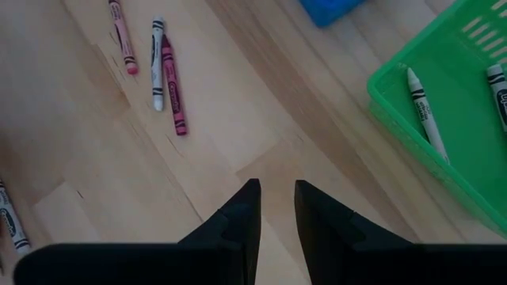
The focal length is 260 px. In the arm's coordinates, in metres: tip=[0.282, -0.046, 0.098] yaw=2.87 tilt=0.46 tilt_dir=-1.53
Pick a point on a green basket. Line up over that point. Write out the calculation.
Green basket: at (468, 119)
Going straight down, the gripper lands at: (288, 176)
Gap right in the picture: about 0.138 m
Gap up in the picture: about 0.046 m
Picture right, in the arm's axes = (cos(yaw), sin(yaw)) = (cos(2.87), sin(2.87)) = (-0.963, 0.268)
Picture up, in the arm's axes = (-sin(yaw), cos(yaw)) = (-0.268, -0.963)
Move = gap right * picture right + gap up * picture up = 0.138 * (-0.963, 0.268) + 0.046 * (-0.268, -0.963) = (-0.145, -0.007) m
Target = tip + move = (0.282, -0.046) + (-0.145, -0.007) = (0.137, -0.053) m
Length of the move = sqrt((-0.145)^2 + (-0.007)^2) = 0.145 m
Lined up before the move (within 0.02 m)? 0.145 >= 0.02, so no
